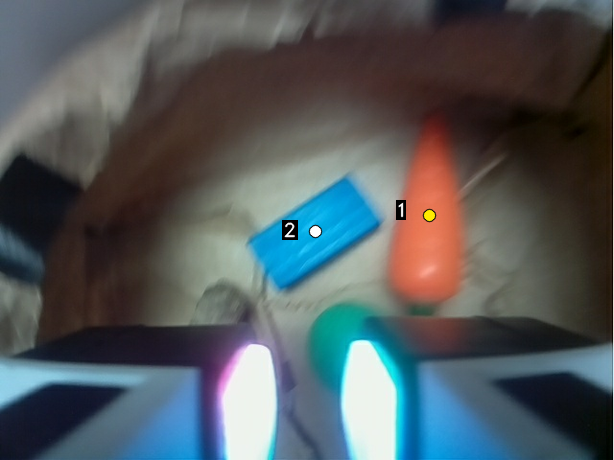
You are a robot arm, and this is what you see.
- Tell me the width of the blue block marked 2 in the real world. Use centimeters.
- About 3.1 cm.
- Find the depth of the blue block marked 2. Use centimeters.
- About 15.4 cm.
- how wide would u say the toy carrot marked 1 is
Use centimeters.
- About 2.9 cm.
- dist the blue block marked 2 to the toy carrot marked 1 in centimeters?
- About 5.2 cm.
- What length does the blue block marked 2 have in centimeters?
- About 6.0 cm.
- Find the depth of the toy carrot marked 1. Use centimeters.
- About 13.8 cm.
